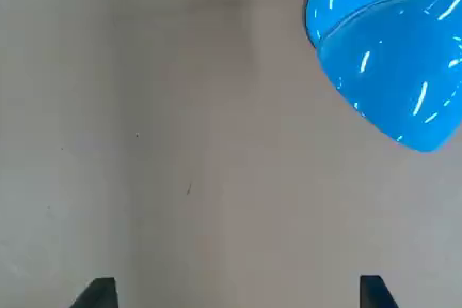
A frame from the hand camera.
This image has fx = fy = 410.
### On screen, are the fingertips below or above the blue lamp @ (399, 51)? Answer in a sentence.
In the frame, the fingertips are below the blue lamp @ (399, 51).

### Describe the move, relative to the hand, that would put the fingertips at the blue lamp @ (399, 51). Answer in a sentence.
In the tool frame, the blue lamp @ (399, 51) is offset from the fingertips by 8.3 centimeters right, 9.1 centimeters up and 8.3 centimeters forward.

